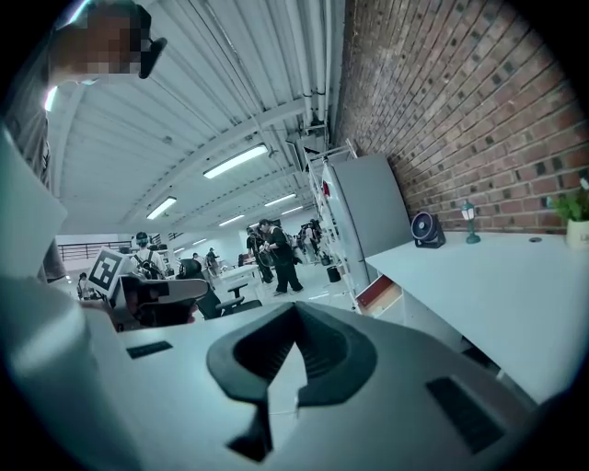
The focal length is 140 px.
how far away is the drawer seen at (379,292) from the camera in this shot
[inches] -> 31.4 inches
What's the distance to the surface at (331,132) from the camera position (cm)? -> 207.0 centimeters
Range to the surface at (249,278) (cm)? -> 197.8 centimeters
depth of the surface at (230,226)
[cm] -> 378.4 centimeters
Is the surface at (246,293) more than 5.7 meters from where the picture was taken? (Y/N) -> N
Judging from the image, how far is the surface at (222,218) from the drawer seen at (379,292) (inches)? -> 165.0 inches
